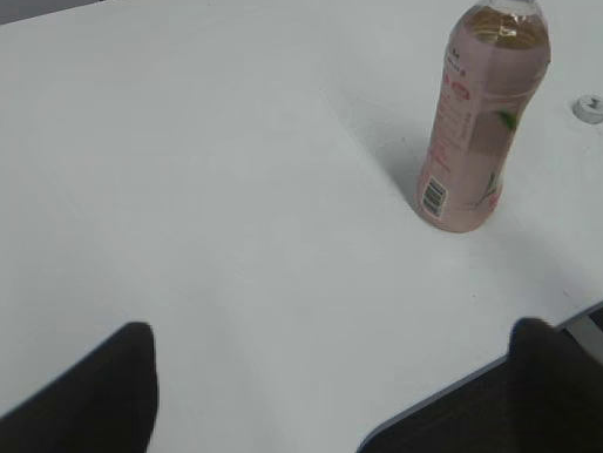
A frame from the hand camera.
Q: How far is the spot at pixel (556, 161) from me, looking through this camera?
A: Around 0.513 meters.
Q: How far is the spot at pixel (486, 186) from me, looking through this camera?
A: Around 0.423 meters.
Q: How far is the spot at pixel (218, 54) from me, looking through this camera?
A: Around 0.625 meters.
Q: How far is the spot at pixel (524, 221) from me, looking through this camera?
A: Around 0.472 meters.
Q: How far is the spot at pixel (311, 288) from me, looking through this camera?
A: Around 0.437 meters.
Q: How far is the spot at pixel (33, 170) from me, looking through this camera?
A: Around 0.517 meters.
